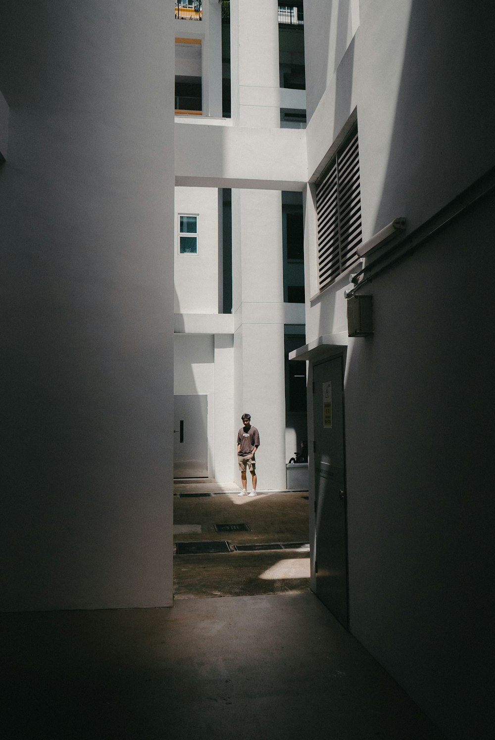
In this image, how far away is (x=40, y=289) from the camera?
514cm

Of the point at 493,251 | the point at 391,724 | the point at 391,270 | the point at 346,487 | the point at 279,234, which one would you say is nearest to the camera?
the point at 493,251

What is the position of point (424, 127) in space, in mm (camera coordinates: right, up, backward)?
(1059, 1449, -3275)

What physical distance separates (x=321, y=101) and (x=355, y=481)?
12.2ft

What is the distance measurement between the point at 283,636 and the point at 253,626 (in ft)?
1.01

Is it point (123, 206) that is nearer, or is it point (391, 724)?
point (391, 724)

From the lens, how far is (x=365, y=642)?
162 inches

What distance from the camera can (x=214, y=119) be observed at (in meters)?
12.9

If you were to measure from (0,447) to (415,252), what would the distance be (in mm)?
3910

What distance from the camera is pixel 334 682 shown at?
3580 millimetres

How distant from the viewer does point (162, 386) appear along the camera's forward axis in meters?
5.29

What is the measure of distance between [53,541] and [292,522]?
4600 millimetres

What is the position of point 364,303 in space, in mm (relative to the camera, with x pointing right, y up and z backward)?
(878, 496, -4117)

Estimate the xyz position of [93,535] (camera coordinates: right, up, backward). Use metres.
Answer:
(-1.41, -1.52, -5.03)

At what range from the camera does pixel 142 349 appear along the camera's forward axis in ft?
17.3

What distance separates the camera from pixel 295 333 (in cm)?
1313

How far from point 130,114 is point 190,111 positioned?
43.5 feet

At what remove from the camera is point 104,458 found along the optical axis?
5.12 m

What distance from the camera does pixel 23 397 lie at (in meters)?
5.05

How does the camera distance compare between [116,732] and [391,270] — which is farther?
[391,270]

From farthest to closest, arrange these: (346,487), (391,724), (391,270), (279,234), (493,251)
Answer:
(279,234), (346,487), (391,270), (391,724), (493,251)

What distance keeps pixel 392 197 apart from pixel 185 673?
3.55 meters

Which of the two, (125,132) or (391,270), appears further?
(125,132)
